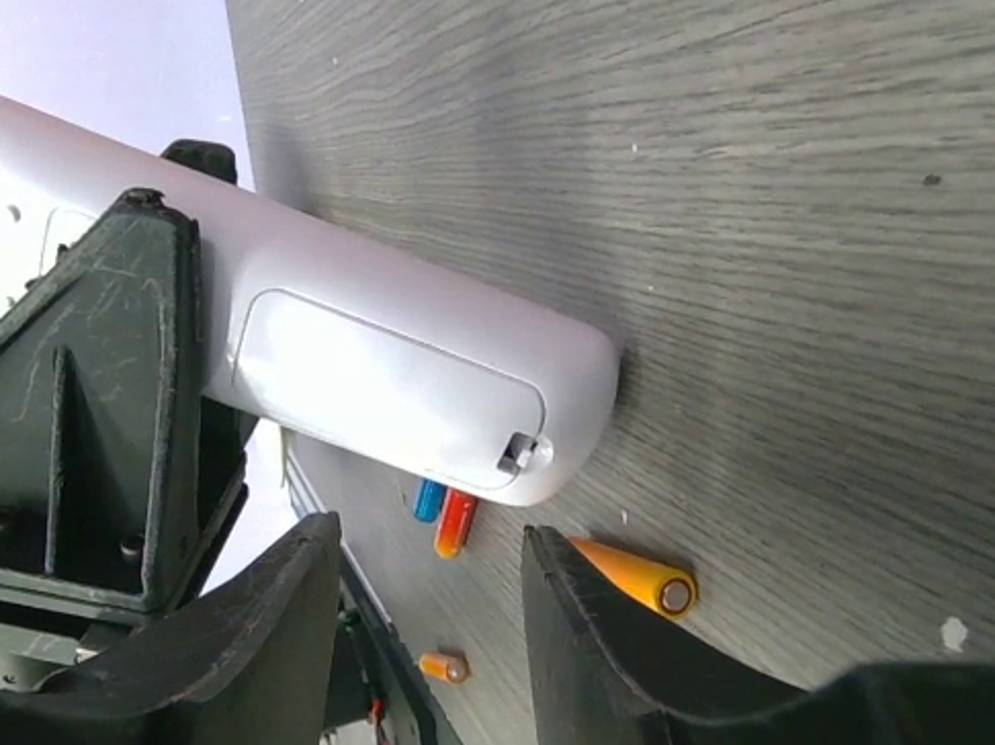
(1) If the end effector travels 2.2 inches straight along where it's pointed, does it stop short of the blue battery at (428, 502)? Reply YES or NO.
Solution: YES
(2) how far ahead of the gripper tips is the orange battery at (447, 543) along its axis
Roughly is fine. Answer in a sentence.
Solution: Along the tool axis, the orange battery at (447, 543) sits beyond the tool tip by 3 inches.
